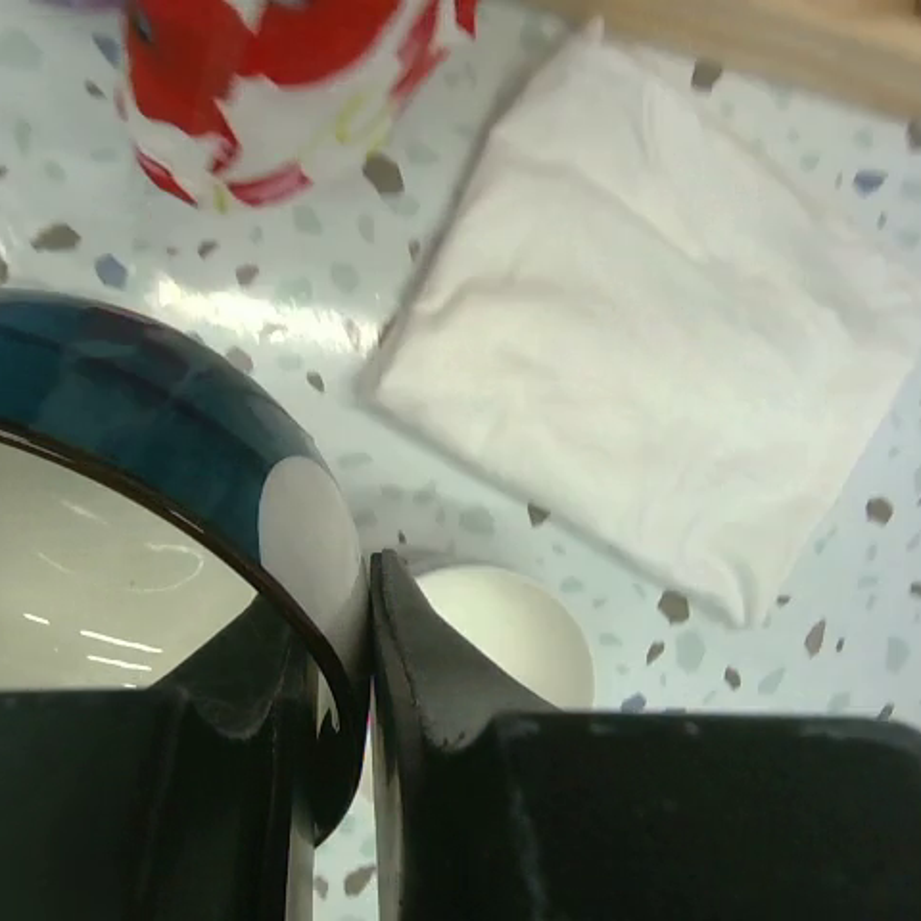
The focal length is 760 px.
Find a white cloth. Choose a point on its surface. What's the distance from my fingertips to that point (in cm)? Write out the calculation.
Where the fingertips would meet: pixel (343, 563), depth ≈ 14.9 cm
White cloth: pixel (662, 346), depth ≈ 36.2 cm
Forward = object depth - fingertip depth = 36.2 - 14.9 = 21.3 cm
Right of the fingertips ≈ 15.2 cm
Down from the fingertips ≈ -7.9 cm
Distance = √(forward² + right² + down²) = √(21.3² + 15.2² + (-7.9)²) = 27.3 cm
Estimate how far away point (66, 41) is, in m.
0.311
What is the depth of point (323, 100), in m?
0.178
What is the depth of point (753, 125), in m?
0.378
